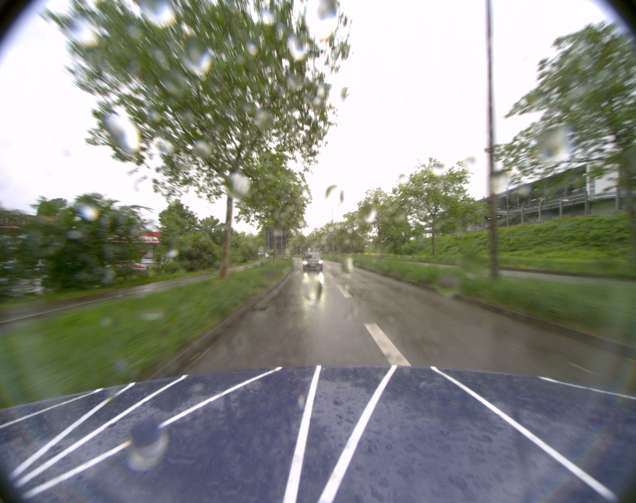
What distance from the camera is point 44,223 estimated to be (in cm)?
925

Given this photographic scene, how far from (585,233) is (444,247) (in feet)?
92.3

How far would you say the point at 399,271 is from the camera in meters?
11.5

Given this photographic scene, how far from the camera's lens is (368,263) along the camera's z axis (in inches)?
684

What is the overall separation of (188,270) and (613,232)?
42741 millimetres

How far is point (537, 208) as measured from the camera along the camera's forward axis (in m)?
60.9

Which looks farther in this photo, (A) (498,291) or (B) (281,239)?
(B) (281,239)

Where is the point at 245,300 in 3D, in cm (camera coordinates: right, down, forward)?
(-210, 132, 630)

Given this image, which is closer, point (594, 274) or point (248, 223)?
point (594, 274)

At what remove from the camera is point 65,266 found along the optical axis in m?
11.9

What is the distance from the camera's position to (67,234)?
10.8 meters

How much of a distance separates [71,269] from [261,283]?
956 centimetres

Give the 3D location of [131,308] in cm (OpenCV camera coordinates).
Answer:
(-546, 157, 650)

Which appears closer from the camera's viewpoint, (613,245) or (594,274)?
(594,274)

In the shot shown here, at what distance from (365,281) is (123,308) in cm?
960

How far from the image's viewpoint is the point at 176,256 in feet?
72.0

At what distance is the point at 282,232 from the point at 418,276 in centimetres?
2349

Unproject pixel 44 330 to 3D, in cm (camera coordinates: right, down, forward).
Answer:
(-569, 157, 462)

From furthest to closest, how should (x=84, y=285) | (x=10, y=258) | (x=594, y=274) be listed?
(x=84, y=285) → (x=594, y=274) → (x=10, y=258)

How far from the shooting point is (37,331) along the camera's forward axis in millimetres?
4562

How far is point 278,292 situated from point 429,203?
906 inches

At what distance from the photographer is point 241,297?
635cm

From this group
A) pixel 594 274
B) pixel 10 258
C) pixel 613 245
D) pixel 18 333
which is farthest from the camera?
pixel 613 245
